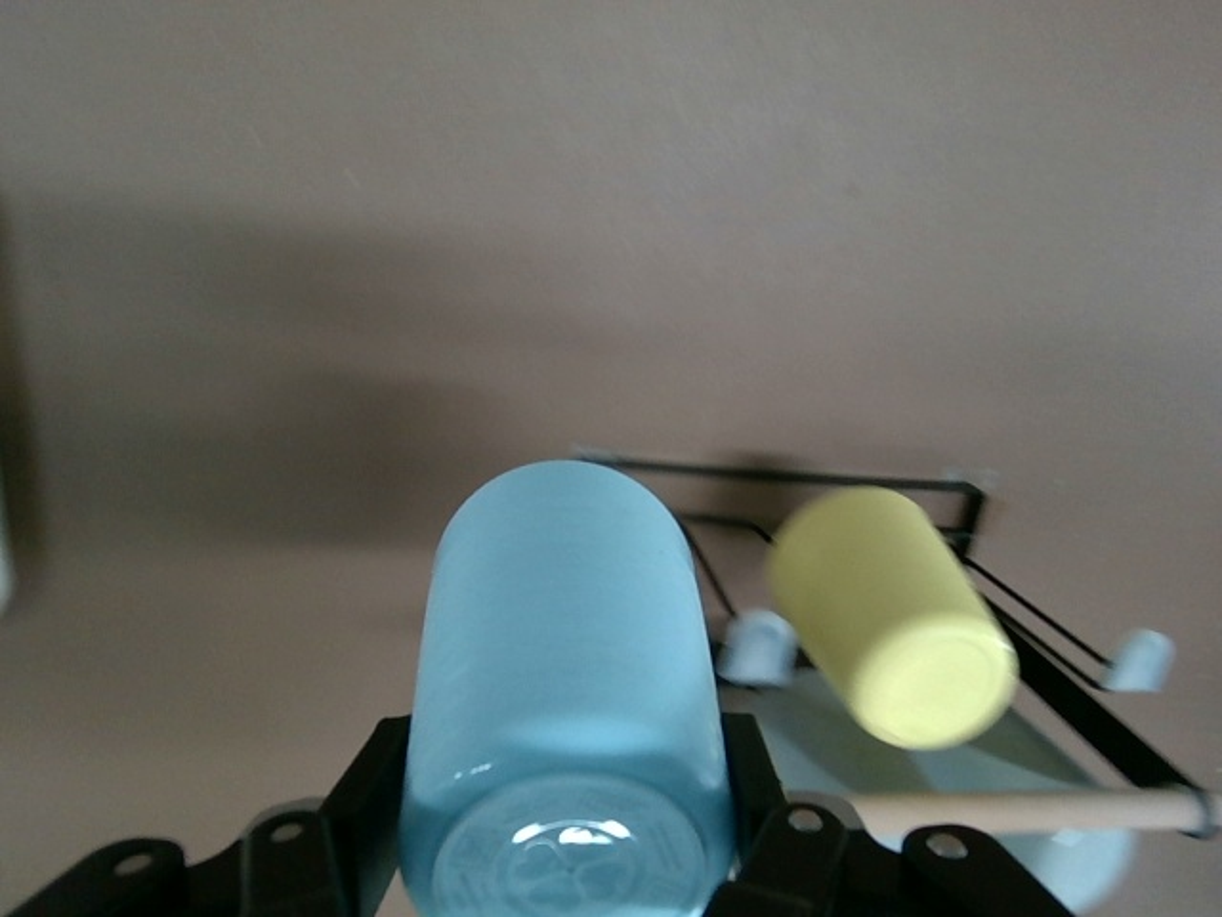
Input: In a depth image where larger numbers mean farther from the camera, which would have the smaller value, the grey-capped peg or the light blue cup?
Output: The light blue cup
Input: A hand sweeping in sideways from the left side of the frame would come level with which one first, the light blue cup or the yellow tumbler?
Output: The light blue cup
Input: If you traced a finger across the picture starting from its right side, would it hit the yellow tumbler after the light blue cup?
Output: No
